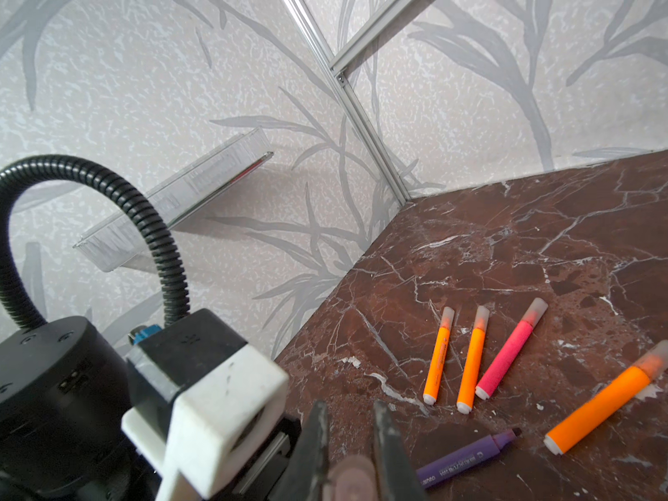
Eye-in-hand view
From where this photo was taken, how far away is the purple pen near x=467, y=455 (cm)?
approx. 26.0 cm
Find the distance between the tabletop near x=606, y=238 and the camera. Use cm.
approx. 34.6 cm
Compare the spot at pixel x=484, y=54 with the spot at pixel x=490, y=183: which one is closer to the camera?
the spot at pixel x=484, y=54
Quick one: how much further out is the spot at pixel x=646, y=189 than the spot at pixel x=256, y=401 (cm)?
approx. 27.2 cm
Does the camera see the spot at pixel x=638, y=331 from a shorter distance than the spot at pixel x=10, y=94?
yes
What distance is the spot at pixel x=542, y=265 from the camera at (cm)?
approx. 37.4 cm
